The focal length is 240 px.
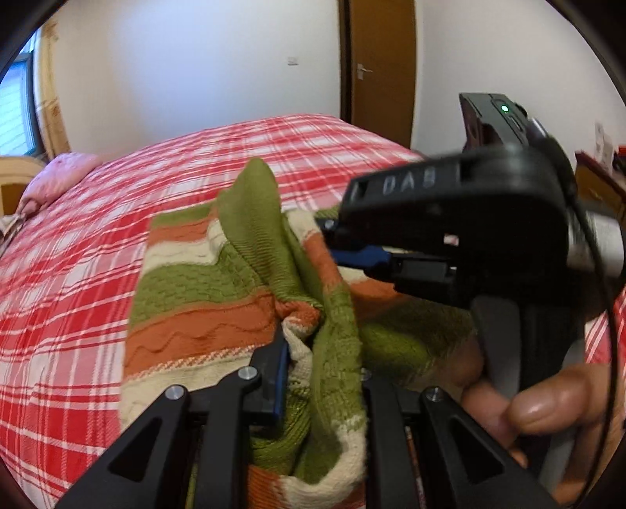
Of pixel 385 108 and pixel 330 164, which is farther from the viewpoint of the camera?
pixel 385 108

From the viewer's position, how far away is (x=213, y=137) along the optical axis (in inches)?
31.08

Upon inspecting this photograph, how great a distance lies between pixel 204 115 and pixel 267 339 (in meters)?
2.153

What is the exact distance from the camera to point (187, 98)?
1449 millimetres

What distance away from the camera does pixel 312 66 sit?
1.571 meters

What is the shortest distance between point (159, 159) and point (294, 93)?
163.0 cm

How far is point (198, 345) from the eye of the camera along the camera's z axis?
0.112 m

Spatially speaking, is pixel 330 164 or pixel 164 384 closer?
pixel 164 384

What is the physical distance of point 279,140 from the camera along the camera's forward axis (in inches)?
23.73

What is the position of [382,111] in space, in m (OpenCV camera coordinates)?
(0.756, -1.532, 1.908)

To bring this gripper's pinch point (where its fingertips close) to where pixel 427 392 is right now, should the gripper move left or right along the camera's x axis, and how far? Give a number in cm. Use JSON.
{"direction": "right", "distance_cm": 4.2}

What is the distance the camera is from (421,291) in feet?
0.415

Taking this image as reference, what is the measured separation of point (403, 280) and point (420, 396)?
2.98 inches

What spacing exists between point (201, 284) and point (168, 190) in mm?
343

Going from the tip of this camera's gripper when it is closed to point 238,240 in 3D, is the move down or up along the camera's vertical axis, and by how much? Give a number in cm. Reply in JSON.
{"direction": "up", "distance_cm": 5.3}

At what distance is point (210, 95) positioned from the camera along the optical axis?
59.30 inches

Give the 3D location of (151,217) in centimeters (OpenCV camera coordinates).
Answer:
(-24.4, -7.8, 31.6)

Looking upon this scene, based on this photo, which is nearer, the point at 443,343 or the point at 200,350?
the point at 200,350

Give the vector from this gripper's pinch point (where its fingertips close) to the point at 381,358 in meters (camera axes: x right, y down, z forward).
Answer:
(0.049, 0.024, 0.010)

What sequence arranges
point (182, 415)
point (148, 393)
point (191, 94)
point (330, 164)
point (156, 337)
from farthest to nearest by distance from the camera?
point (191, 94) > point (330, 164) > point (156, 337) > point (148, 393) > point (182, 415)

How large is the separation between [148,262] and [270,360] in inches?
5.62

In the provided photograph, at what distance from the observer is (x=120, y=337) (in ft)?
0.544

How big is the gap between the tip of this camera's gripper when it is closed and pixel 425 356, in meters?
0.082

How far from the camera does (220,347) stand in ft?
0.368

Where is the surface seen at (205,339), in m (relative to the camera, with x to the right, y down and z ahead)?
(-0.053, 0.039, 0.115)

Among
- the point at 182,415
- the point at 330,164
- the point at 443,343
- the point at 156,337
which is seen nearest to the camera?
the point at 182,415

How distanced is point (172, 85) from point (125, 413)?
224.1 cm
